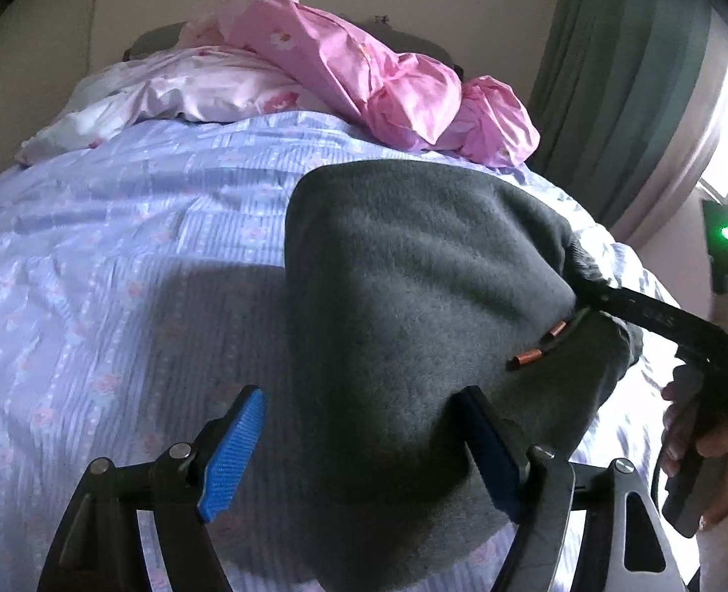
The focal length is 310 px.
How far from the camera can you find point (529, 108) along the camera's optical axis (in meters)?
1.631

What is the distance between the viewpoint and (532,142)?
0.656 meters

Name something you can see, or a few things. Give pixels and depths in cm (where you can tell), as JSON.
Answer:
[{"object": "green curtain", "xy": [615, 93]}, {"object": "blue striped bed sheet", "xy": [87, 269]}, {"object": "grey fleece pants", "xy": [414, 295], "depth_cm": 12.6}, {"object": "pale pillow", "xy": [188, 93], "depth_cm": 41.7}]

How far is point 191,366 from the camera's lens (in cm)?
18.6

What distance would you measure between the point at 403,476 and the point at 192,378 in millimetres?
160

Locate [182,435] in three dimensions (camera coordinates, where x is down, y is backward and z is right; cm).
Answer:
(8.4, -15.2, -11.1)

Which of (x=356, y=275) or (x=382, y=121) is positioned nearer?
(x=356, y=275)

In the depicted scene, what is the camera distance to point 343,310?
12.1 cm

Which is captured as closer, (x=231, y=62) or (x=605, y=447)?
(x=605, y=447)

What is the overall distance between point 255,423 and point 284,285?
0.170 meters

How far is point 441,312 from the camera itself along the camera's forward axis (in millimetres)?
124

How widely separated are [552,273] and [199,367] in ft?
0.767

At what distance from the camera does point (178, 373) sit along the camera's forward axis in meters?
0.180

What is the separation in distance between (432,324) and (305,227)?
8.3 cm

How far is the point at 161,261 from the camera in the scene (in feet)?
0.801

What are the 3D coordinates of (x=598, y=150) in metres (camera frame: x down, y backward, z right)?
(-0.811, -1.181, 1.270)

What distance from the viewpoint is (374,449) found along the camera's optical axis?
3.54 inches

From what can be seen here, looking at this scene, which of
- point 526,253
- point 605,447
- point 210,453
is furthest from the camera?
point 605,447
